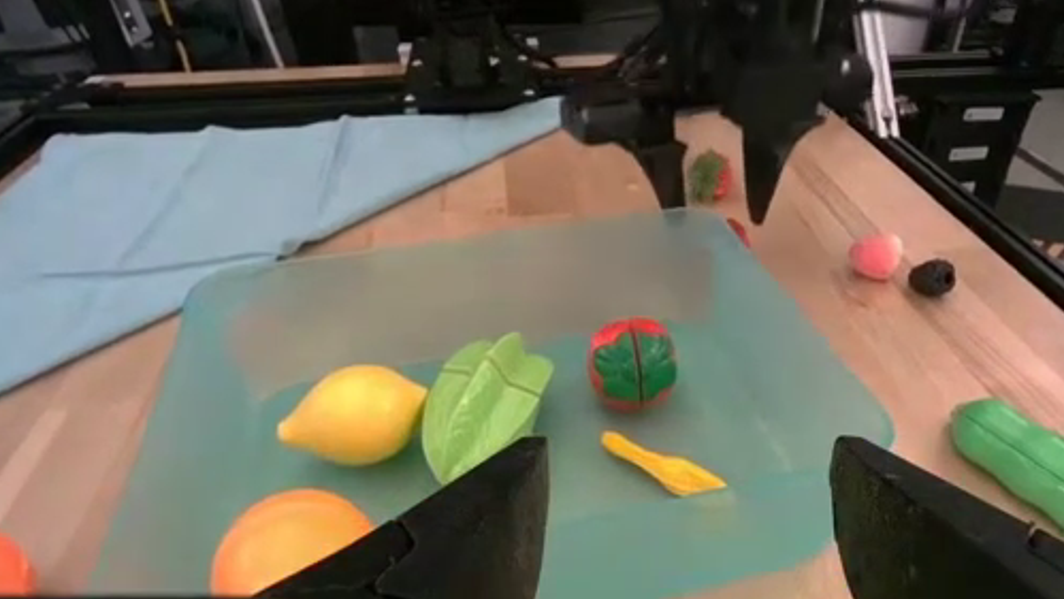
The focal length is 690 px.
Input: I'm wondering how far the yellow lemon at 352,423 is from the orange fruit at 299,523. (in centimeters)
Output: 7.0 cm
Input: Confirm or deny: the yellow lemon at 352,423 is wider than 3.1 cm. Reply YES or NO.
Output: YES
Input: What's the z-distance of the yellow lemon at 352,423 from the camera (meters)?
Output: 0.288 m
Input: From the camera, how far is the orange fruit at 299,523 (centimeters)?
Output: 22.3 cm
